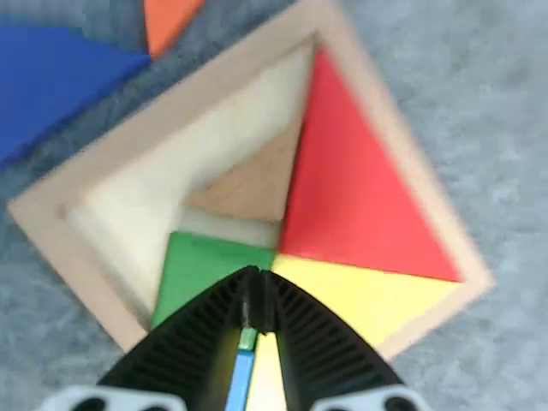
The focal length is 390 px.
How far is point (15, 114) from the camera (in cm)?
11.5
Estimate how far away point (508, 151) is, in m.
0.15
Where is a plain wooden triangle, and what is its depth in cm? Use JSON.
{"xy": [250, 192], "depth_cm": 12.9}
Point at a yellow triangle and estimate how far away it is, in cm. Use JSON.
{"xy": [375, 301], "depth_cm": 14.0}
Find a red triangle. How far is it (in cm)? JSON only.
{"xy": [353, 214], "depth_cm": 13.4}
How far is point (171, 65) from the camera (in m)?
0.13
